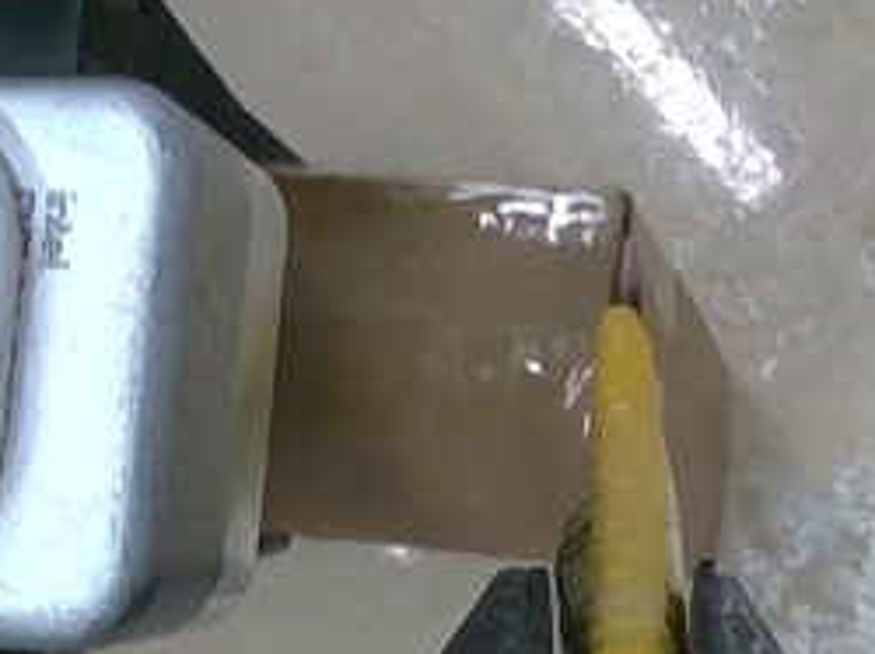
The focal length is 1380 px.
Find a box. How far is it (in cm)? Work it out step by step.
Position in the image: (442, 302)
Opposite edges: (487, 555), (509, 188)
Apparent size = √((509 − 487)² + (555 − 188)²) = 368 px
True size ≈ 5.9 cm
Distance from the camera = focal length × true size ÷ apparent size = 1380 × 5.9 ÷ 368 = 22.1 cm
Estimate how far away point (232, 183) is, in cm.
10.9
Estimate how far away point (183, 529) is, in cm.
10.2
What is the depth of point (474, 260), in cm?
22.0
